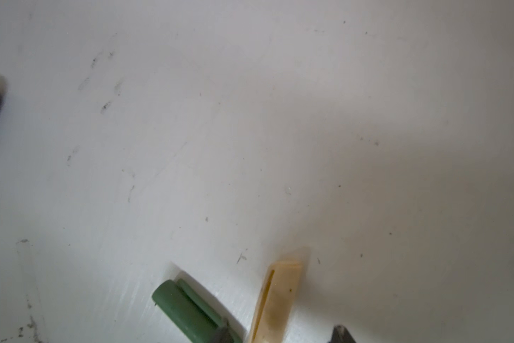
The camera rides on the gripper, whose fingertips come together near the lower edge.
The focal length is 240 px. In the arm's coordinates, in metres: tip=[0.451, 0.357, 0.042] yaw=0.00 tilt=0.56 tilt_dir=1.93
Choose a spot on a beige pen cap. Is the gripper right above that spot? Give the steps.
Beige pen cap: at (284, 272)
Going straight down, the gripper lands at: (287, 318)
Gap right in the picture ≈ -0.001 m
Gap up in the picture ≈ 0.021 m
Picture right, in the arm's axes = (cos(yaw), sin(yaw)) = (cos(0.00), sin(0.00)) = (1.000, 0.000)
Picture up, in the arm's axes = (-sin(yaw), cos(yaw)) = (0.000, 1.000)
Move = gap right × picture right + gap up × picture up = -0.001 × (1.000, 0.000) + 0.021 × (0.000, 1.000) = (-0.001, 0.021) m
New position = tip + move = (0.451, 0.357) + (-0.001, 0.021) = (0.450, 0.378) m
Distance to move = √((-0.001)² + 0.021²) = 0.021 m
Lined up (within 0.02 m)? 0.021 ≥ 0.02, so no
